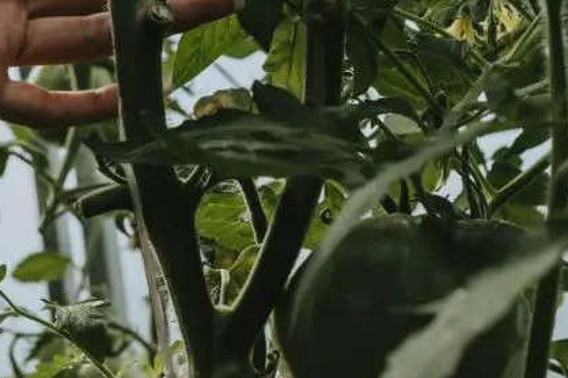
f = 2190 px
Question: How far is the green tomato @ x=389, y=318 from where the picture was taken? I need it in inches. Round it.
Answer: 29

